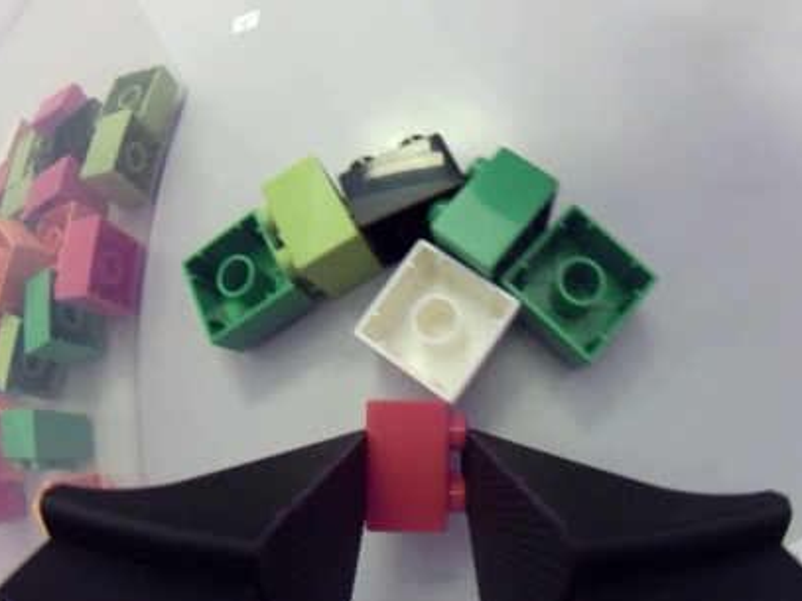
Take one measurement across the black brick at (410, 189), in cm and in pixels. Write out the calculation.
True size ≈ 3.1 cm
Edge pixels: (358, 223), (454, 162)
Apparent size = √((454 − 358)² + (223 − 162)²) = 114 px
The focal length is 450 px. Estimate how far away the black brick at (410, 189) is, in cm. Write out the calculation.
Distance from the camera = focal length × true size ÷ apparent size = 450 × 3.1 ÷ 114 = 12.2 cm
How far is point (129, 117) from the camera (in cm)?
13.6
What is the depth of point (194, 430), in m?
0.143
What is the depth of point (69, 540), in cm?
3.5
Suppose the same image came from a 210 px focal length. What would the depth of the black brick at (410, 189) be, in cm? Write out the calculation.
Distance from the camera = focal length × true size ÷ apparent size = 210 × 3.1 ÷ 114 = 5.7 cm
